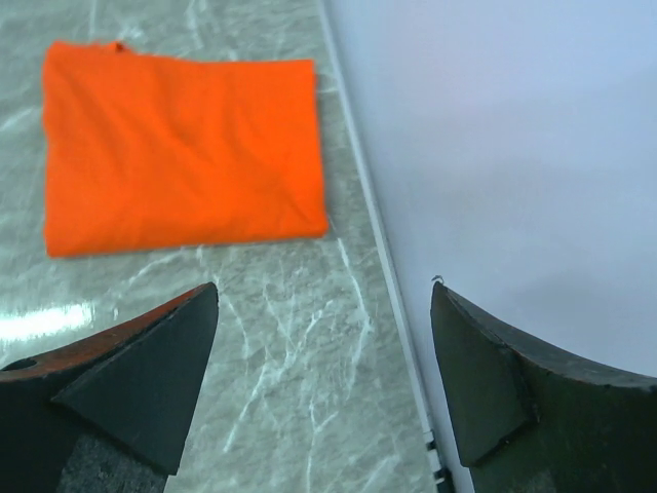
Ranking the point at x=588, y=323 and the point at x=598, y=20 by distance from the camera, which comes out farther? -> The point at x=588, y=323
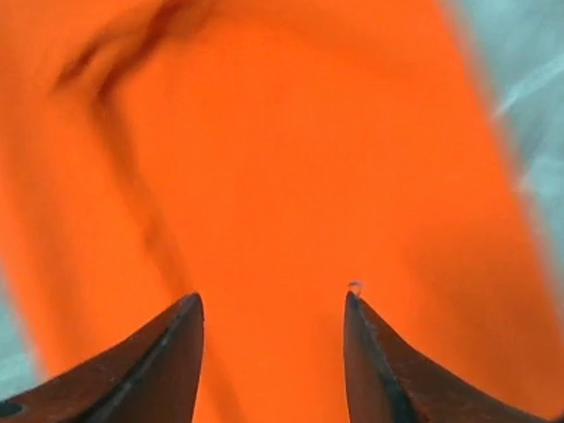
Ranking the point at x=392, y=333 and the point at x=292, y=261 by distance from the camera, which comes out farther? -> The point at x=292, y=261
